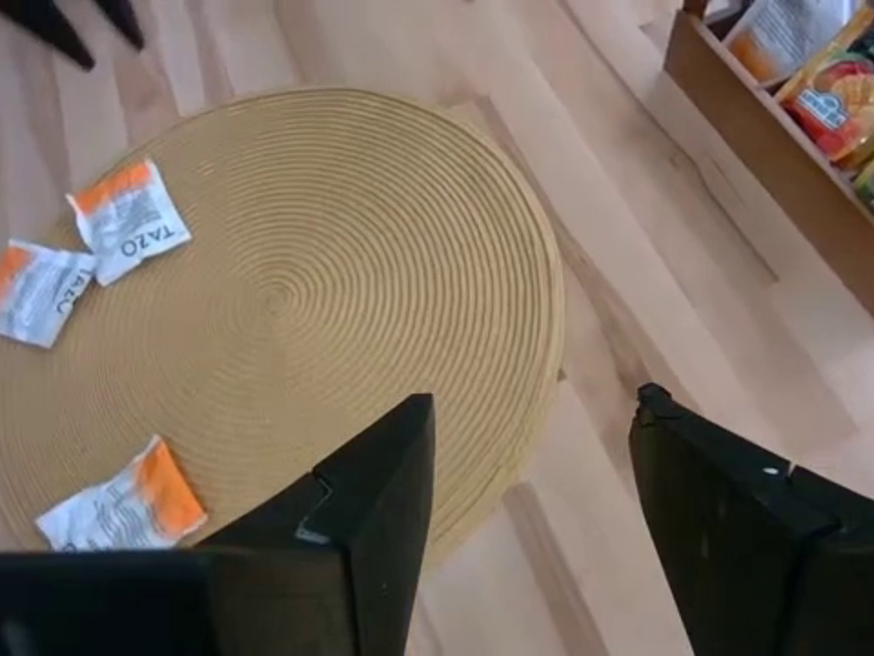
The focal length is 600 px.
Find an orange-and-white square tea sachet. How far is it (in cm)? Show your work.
Position in the image: (132, 226)
Edges: (86, 241), (168, 199)
Apparent span = sqrt((168 - 86)^2 + (241 - 199)^2) = 92 px
Real span: about 6.2 cm
Depth = focal length * real span / apparent span = 600 * 6.2 / 92 = 40.4 cm
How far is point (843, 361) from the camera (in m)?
0.334
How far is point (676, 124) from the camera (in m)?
0.413
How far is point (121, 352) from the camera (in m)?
0.367
